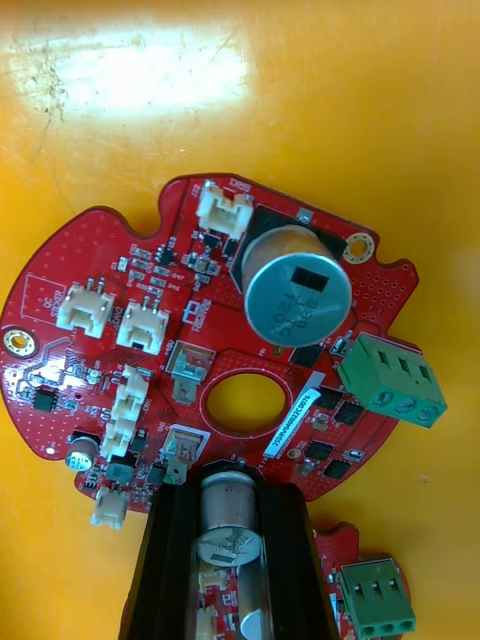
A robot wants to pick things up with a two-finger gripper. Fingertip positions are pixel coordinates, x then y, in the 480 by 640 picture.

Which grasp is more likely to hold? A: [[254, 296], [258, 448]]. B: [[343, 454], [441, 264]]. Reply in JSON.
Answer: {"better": "B", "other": "misses"}

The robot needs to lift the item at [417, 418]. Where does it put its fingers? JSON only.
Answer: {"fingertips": [[353, 427], [426, 306]]}

